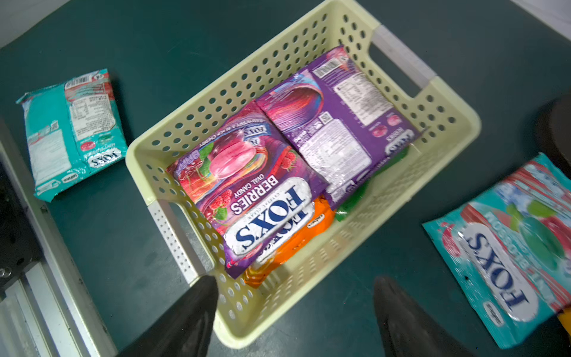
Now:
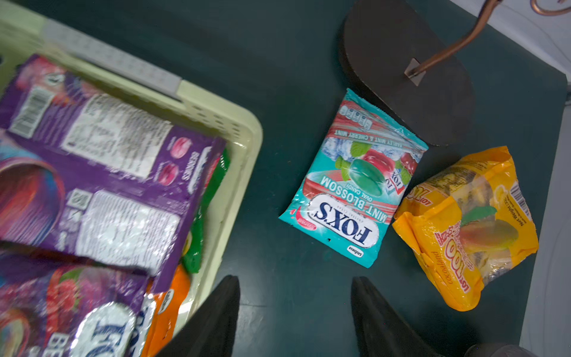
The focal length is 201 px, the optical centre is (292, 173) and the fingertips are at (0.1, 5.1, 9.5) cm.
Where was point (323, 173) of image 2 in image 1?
[489, 208]
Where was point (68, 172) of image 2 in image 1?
[329, 101]
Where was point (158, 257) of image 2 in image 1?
[341, 180]
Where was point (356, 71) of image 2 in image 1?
[557, 142]
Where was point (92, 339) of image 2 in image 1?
[285, 193]
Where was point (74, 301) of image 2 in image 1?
[289, 166]
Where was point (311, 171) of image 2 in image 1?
[476, 200]
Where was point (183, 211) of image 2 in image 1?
[375, 158]
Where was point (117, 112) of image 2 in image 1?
[368, 84]
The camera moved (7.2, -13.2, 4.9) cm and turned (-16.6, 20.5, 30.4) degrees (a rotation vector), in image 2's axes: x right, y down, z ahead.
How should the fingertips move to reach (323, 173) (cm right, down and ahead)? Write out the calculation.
Match in image 1: (489, 208)
Lens distortion: small
Without the rotation = (489, 208) rotated by (16.6, -20.5, -30.4) degrees = (369, 80)
Parallax in y = 80 - 173 = -93 px
Pixels from centre = 80 - 173 = -93 px
Depth = (focal length * move down - pixels from centre * move ahead) / parallax = (201 * (-13.2) - (-93) * 4.9) / (-93) = (-2653.2 - (-455.7)) / (-93) = -2197.5 / (-93) = 23.6 cm
Right of the camera = (x - centre x) * depth / focal length = (323 - 292) * 23.6 / 201 = 3.6 cm
Down from the camera = (y - centre y) * depth / focal length = (173 - 173) * 23.6 / 201 = 0.0 cm
From the fingertips = (right, down, depth) - fingertips = (3.6, 0.0, 23.6) - (0.1, 5.1, 9.5) = (3.5, -5.1, 14.1) cm
Is that point where the fingertips would close? no
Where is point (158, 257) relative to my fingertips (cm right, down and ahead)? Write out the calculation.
Match in image 1: (341, 180)
Lens distortion: small
Without the rotation = (341, 180) rotated by (16.6, -20.5, -30.4) degrees = (252, 116)
Parallax in y = 116 - 257 = -141 px
Pixels from centre = 116 - 173 = -57 px
Depth = (focal length * move down - pixels from centre * move ahead) / parallax = (201 * (-13.2) - (-57) * 4.9) / (-141) = (-2653.2 - (-279.3)) / (-141) = -2373.9 / (-141) = 16.8 cm
Right of the camera: about -11.2 cm
Down from the camera: about 6.6 cm
From the fingertips = (right, down, depth) - fingertips = (-11.2, 6.6, 16.8) - (0.1, 5.1, 9.5) = (-11.3, 1.5, 7.3) cm
Is that point where the fingertips would close? no
